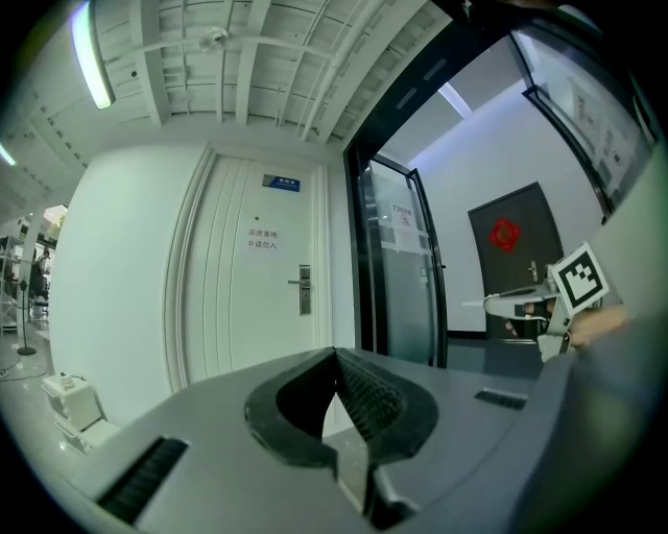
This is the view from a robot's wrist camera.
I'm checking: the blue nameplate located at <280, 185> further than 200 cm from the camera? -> no
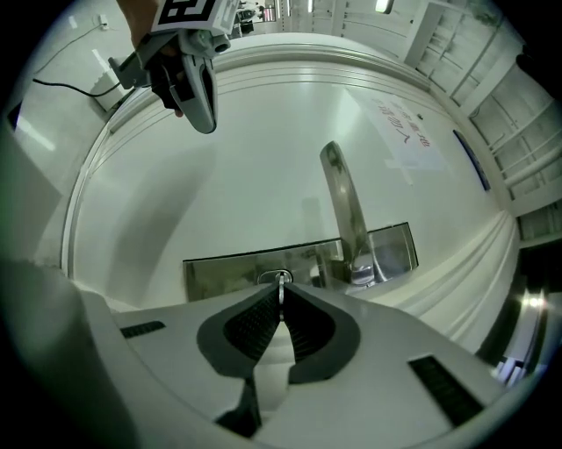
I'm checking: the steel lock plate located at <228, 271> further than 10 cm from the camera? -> yes
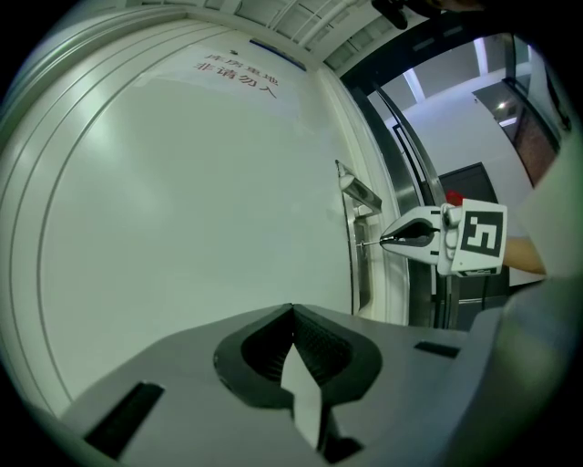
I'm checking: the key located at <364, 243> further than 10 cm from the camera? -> yes
